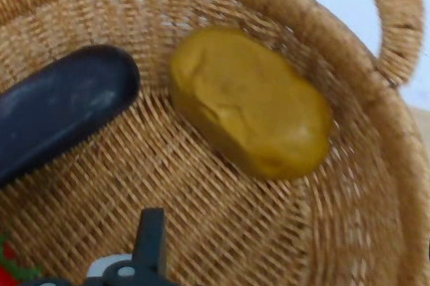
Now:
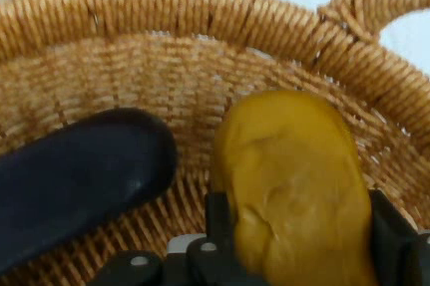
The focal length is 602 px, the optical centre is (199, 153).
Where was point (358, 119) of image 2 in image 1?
[260, 27]
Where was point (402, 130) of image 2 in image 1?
[286, 27]
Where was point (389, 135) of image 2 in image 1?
[281, 33]
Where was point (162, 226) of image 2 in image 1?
[137, 129]
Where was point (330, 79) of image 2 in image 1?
[234, 0]
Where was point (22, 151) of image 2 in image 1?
[28, 80]
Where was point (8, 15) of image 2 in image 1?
out of view
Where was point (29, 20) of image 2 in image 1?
out of view
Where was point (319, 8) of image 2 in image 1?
out of view
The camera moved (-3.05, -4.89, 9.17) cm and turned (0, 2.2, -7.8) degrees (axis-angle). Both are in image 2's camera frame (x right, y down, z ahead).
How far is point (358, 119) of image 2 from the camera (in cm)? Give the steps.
Same point in image 1: (260, 27)
Lens distortion: small
With the camera's turn undone = (260, 27) rotated by (0, -2.2, 7.8) degrees = (253, 35)
Disparity in x = 253 - 358 = -105 px
Pixels from centre = 253 - 199 = 54 px
Depth = (focal length * move right - pixels from centre * move ahead) / disparity = (602 * (-3.05) - 54 * 9.17) / (-105) = (-1836.1 - 495.18) / (-105) = -2331.28 / (-105) = 22.2 cm
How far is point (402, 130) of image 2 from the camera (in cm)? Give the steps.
Same point in image 1: (286, 27)
Lens distortion: small
With the camera's turn undone = (286, 27) rotated by (0, -2.2, 7.8) degrees = (279, 39)
Disparity in x = 279 - 402 = -123 px
Pixels from centre = 279 - 199 = 80 px
Depth = (focal length * move right - pixels from centre * move ahead) / disparity = (602 * (-3.05) - 80 * 9.17) / (-123) = (-1836.1 - 733.6) / (-123) = -2569.7 / (-123) = 20.9 cm
